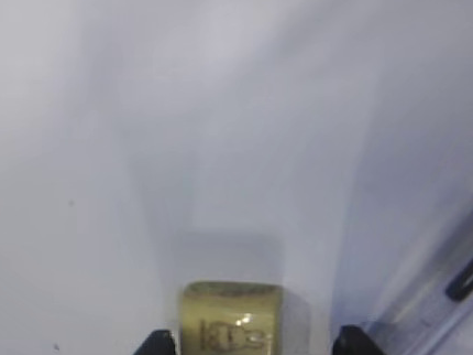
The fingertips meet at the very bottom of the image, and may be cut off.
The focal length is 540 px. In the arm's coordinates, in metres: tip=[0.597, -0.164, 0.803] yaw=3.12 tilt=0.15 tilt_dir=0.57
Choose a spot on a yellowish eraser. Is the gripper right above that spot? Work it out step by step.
Yellowish eraser: pixel (229, 354)
Spot straight below the gripper: (250, 344)
Error right in the picture ≈ -0.004 m
Error up in the picture ≈ 0.000 m
Picture right, in the arm's axes = (cos(yaw), sin(yaw)) = (cos(3.12), sin(3.12)) = (-1.000, 0.022)
Picture up, in the arm's axes = (-sin(yaw), cos(yaw)) = (-0.022, -1.000)
Move = error right · picture right + error up · picture up = -0.004 · (-1.000, 0.022) + 0.000 · (-0.022, -1.000) = (0.004, 0.000) m
New position = tip + move = (0.597, -0.164) + (0.004, 0.000) = (0.601, -0.164) m
Length of the move = √(0.004² + 0.000²) = 0.004 m
Lined up (within 0.02 m)? 0.004 < 0.02, so yes
